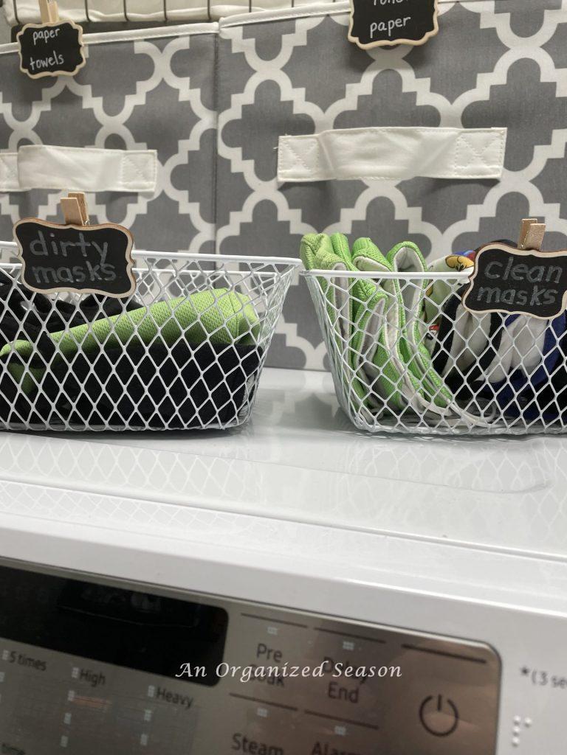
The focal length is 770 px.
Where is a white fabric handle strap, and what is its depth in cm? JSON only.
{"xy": [393, 153], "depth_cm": 56.0}
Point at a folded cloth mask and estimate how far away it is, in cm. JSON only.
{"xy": [411, 329], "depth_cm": 40.6}
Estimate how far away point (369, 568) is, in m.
0.281
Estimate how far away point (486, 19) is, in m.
0.532
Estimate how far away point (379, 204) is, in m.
0.569
